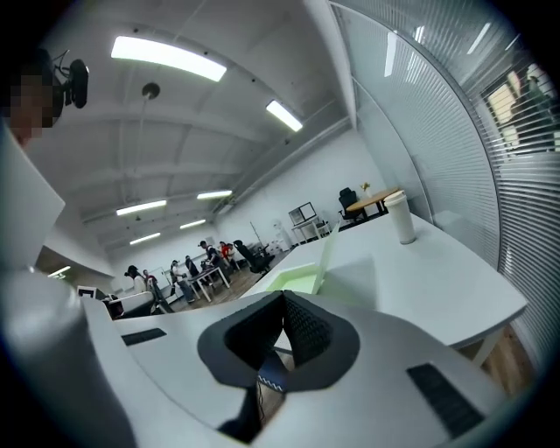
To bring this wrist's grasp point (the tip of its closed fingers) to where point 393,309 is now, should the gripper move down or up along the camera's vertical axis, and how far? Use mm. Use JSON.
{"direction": "down", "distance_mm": 139}

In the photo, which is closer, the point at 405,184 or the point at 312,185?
the point at 405,184

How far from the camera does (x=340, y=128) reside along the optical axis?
3057 mm

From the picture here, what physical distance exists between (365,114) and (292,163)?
2.664m

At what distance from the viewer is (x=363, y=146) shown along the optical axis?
9.416ft

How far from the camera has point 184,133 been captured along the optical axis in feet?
6.829

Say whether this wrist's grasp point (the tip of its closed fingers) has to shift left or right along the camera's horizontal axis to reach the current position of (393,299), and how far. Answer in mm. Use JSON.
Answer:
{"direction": "right", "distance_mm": 277}

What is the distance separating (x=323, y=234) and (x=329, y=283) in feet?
11.875

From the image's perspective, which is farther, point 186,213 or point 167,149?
point 186,213

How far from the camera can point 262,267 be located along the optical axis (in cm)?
257.4

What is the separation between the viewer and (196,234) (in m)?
5.572

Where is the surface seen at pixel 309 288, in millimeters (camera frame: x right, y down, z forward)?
(105, 258, 512)

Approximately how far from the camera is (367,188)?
2089 mm

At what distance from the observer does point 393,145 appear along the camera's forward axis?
1.347 meters

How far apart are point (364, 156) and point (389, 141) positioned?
1790 millimetres

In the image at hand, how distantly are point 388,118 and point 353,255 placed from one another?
1.684 m

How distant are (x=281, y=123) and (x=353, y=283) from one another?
4290 mm

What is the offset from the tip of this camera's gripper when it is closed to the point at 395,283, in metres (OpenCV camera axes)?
(0.320, 0.108, 0.183)

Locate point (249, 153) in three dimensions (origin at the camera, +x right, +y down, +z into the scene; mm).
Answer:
(-1113, -2373, 4020)

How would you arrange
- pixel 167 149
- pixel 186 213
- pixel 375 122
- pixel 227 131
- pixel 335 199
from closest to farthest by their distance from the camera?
pixel 375 122
pixel 167 149
pixel 227 131
pixel 335 199
pixel 186 213

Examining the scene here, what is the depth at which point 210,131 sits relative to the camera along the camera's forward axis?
2444 mm

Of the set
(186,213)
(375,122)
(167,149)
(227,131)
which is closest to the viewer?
(375,122)

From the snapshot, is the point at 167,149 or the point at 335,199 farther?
the point at 335,199

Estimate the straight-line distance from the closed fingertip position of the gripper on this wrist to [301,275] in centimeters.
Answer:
56.8

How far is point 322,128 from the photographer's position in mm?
3276

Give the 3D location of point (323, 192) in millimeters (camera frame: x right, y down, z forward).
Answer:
(1173, -986, 3787)

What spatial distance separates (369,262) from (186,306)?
186.80 inches
